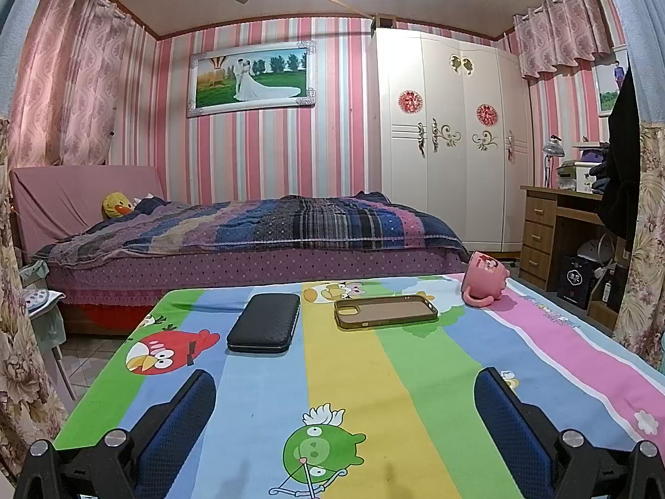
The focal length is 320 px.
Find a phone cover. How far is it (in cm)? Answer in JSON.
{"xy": [386, 310], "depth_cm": 48.0}
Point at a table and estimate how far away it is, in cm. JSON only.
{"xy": [393, 470], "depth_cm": 20.7}
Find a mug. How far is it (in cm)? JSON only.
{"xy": [485, 280], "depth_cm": 49.7}
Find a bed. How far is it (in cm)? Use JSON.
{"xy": [250, 245], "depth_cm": 119.8}
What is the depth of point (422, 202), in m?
2.61
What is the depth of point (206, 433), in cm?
23.9
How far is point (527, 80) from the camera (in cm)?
231.8
